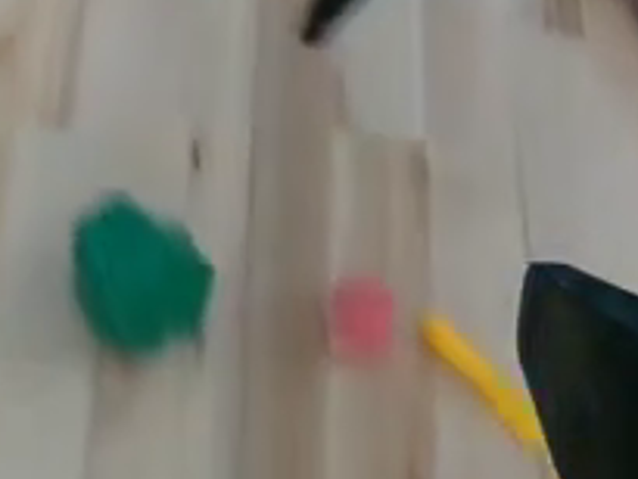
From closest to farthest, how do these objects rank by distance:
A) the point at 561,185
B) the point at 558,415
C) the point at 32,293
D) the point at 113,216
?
1. the point at 558,415
2. the point at 113,216
3. the point at 32,293
4. the point at 561,185

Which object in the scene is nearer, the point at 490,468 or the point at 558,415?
the point at 558,415

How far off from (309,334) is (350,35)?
0.147m

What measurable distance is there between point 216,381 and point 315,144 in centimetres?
11.4

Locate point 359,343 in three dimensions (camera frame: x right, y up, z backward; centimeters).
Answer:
(1.3, -3.8, -38.6)

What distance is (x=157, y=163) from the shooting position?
1.311ft

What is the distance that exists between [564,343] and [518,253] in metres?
0.352

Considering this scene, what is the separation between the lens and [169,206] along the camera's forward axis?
0.394 m

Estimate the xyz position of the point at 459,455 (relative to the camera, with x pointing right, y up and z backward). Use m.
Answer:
(0.050, -0.080, -0.402)

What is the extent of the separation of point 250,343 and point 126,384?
51 millimetres

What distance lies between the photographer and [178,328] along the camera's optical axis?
1.134 feet

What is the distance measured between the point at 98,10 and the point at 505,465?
244 mm

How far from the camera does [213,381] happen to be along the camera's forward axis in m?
0.374

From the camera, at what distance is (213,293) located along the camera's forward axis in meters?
0.388

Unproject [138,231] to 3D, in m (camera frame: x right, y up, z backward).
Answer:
(-0.060, 0.002, -0.328)

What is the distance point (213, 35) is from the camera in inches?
17.11

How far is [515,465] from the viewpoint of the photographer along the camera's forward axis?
0.409 m

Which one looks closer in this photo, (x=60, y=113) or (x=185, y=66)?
(x=60, y=113)

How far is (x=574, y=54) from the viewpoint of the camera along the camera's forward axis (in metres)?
0.511

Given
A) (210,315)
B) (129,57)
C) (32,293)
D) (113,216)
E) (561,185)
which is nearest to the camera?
(113,216)

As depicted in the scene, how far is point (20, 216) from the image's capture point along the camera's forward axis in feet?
1.208

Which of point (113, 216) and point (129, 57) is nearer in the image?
point (113, 216)

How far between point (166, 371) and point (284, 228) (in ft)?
0.259
